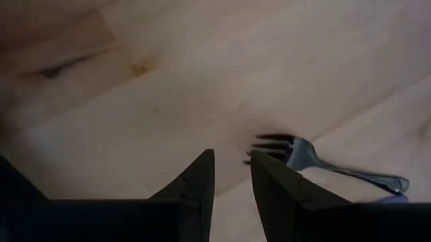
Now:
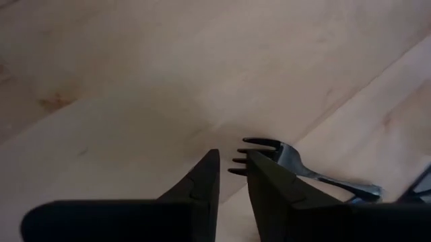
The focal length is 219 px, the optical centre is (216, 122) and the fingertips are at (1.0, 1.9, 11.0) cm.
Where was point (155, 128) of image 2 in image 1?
[202, 103]
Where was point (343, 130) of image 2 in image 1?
[369, 131]
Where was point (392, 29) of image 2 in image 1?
out of view
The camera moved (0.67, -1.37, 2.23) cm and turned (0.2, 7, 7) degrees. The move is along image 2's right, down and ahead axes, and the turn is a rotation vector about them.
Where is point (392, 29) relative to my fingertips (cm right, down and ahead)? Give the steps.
In image 1: out of view, so can't triangulate
Depth by eye ~ 16.2 cm
Right of the camera ~ 13.2 cm
Down from the camera ~ -7.0 cm
Offset = (right, down, depth) - fingertips = (13.2, -7.0, 16.2) - (1.0, 1.9, 11.0) = (12.2, -8.9, 5.2) cm
Would closing now pinch that exact spot? no
